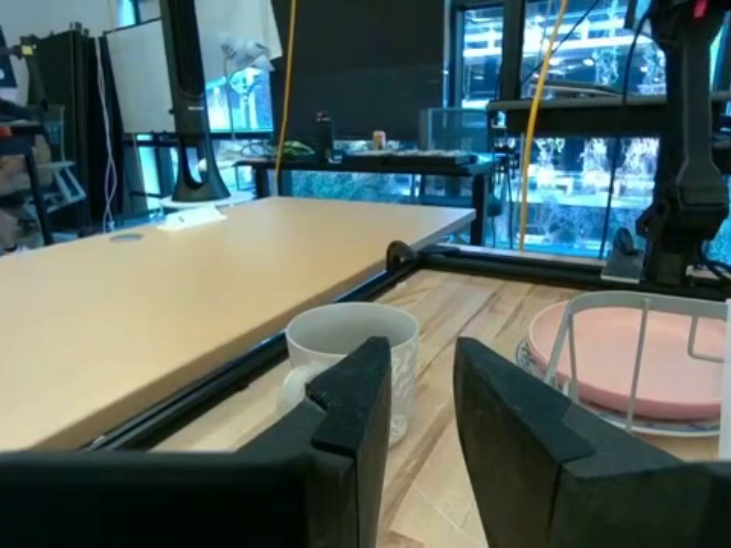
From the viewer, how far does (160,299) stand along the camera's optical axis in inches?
29.74

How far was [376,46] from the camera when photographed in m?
2.90

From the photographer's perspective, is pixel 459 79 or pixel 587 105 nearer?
pixel 587 105

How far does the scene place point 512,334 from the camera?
0.58 m

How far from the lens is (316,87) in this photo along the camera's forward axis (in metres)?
3.15

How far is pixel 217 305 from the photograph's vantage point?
2.355ft

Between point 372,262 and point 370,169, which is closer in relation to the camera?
point 372,262

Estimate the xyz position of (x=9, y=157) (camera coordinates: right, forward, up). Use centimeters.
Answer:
(-223.1, 309.6, 73.1)

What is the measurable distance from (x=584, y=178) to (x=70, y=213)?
332.8 centimetres

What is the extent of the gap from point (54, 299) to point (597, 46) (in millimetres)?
3007

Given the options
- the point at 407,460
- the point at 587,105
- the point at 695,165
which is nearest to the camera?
the point at 407,460

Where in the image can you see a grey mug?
(402, 381)

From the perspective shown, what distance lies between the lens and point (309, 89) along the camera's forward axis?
3167 millimetres

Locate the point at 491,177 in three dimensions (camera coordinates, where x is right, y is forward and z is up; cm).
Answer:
(60.2, 235.5, 46.3)

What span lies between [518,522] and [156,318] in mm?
679

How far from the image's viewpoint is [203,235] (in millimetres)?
1175

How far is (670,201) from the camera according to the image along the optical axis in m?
0.64

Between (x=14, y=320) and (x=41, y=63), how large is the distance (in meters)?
3.17
